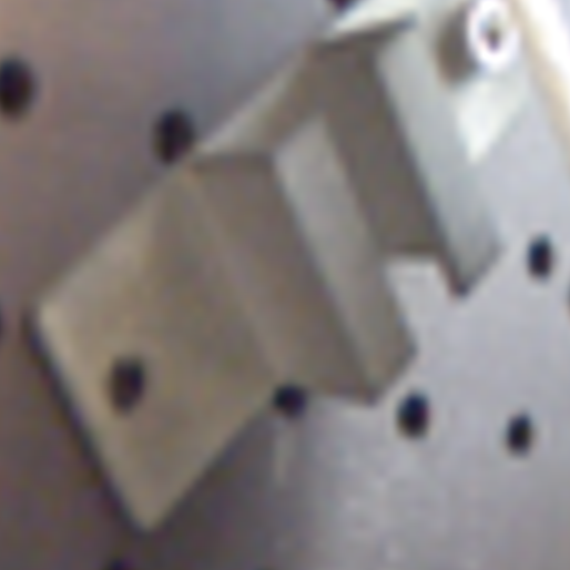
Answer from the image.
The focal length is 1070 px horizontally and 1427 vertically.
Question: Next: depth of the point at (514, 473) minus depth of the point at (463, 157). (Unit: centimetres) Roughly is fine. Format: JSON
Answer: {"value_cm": 5}

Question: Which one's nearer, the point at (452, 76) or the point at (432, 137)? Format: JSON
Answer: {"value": "point at (432, 137)"}

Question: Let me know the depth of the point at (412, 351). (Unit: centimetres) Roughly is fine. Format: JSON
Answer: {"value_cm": 14}

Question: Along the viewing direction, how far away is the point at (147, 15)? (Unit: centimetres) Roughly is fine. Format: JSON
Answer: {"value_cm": 15}

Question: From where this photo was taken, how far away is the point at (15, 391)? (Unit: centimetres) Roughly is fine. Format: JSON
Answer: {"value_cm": 15}

